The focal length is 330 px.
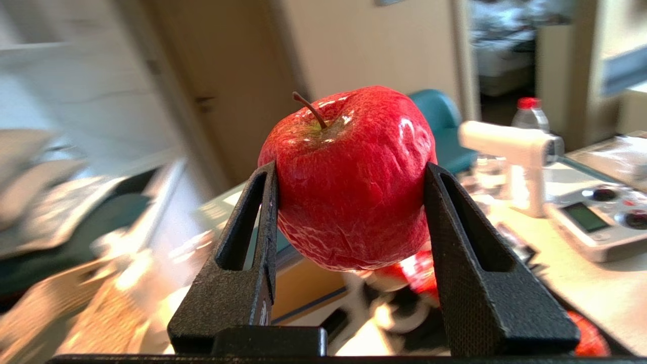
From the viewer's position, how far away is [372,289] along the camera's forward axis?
719 millimetres

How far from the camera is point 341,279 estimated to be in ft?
2.39

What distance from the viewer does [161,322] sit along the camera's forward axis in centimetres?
71.6

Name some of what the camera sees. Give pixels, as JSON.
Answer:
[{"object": "red wrinkled-skin apple", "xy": [351, 177]}, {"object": "table", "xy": [582, 283]}, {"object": "clear red-capped bottle", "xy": [527, 117]}]
